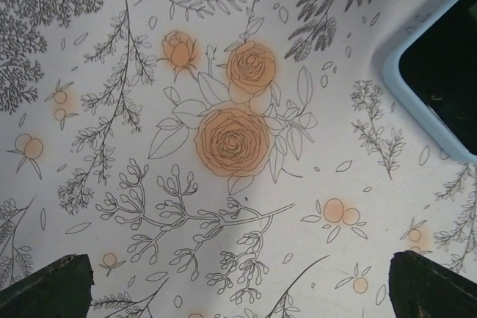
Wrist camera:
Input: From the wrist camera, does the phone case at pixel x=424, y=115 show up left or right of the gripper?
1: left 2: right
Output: 2
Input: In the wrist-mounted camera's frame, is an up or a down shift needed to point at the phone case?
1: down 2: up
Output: 2
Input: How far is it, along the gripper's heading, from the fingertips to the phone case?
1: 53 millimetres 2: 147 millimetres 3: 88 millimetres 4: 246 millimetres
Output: 3
